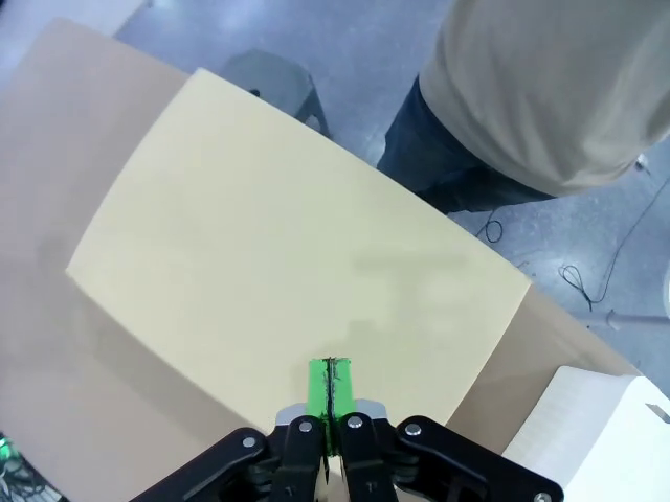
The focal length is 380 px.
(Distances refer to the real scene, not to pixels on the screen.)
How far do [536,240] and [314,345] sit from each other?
1229 mm

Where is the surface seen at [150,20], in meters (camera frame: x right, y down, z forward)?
(-0.859, -1.169, 1.440)

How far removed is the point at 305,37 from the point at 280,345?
4.665ft

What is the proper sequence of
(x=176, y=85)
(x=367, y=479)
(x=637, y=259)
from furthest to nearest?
1. (x=637, y=259)
2. (x=176, y=85)
3. (x=367, y=479)

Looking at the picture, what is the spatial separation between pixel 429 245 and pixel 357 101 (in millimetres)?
1175

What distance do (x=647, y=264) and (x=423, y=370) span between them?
1516 mm

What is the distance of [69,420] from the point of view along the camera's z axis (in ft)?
1.493

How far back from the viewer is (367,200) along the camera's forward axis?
260mm

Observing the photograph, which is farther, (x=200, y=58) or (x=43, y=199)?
(x=200, y=58)

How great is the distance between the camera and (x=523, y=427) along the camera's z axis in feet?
1.278

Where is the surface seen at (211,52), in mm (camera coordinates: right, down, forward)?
(-485, -874, 1376)

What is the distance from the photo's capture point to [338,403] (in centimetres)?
11.4

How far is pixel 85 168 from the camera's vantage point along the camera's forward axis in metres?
0.460

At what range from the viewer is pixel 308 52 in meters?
1.320

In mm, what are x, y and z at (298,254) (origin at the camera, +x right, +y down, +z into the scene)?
(-21, -6, 268)

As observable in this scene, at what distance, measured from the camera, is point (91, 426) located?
1.464 feet

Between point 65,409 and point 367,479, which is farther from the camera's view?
point 65,409

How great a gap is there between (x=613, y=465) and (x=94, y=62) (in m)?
0.875

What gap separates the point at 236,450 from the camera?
0.088 meters

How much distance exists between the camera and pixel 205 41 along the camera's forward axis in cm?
138.6

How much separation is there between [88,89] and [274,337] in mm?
509

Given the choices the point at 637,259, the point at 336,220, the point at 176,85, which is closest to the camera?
the point at 336,220

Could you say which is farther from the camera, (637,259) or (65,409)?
(637,259)
